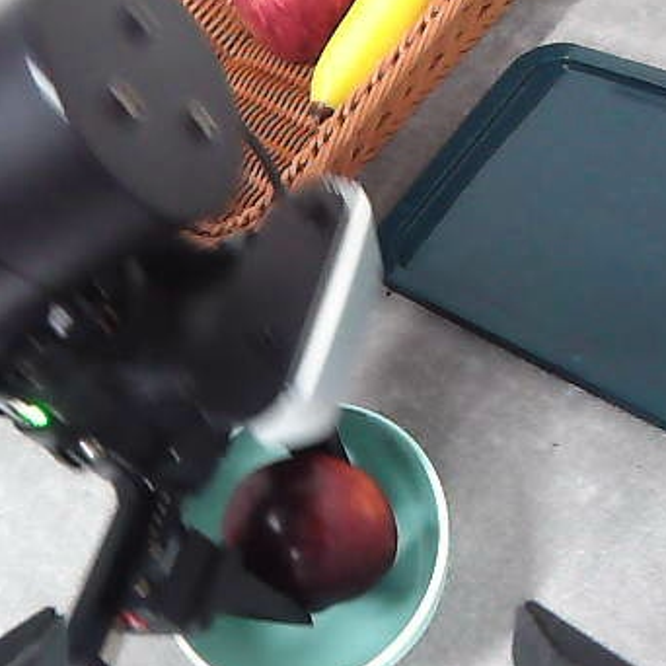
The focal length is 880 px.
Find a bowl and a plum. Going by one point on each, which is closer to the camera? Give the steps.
Bowl: at (419, 554), depth ~ 33.8 cm
Plum: at (316, 524), depth ~ 30.7 cm
Compare the depths: 30.7 < 33.8
Answer: plum
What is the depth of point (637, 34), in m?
0.459
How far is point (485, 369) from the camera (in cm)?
40.6
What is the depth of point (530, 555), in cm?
36.1
